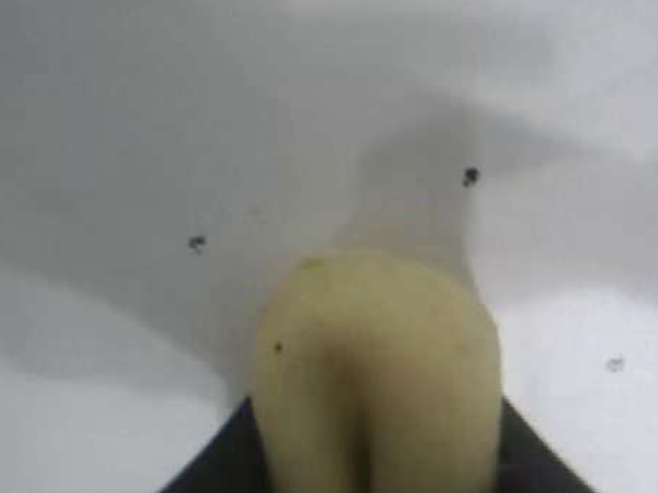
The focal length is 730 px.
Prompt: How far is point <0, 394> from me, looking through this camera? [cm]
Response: 13.3 centimeters.

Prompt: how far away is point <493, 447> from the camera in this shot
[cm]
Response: 9.5 centimeters.

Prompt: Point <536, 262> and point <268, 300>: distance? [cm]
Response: 4.3 centimeters.

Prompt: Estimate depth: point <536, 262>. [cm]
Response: 11.5 centimeters.

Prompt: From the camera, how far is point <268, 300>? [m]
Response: 0.119 meters.

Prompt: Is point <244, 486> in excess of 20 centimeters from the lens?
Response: No.

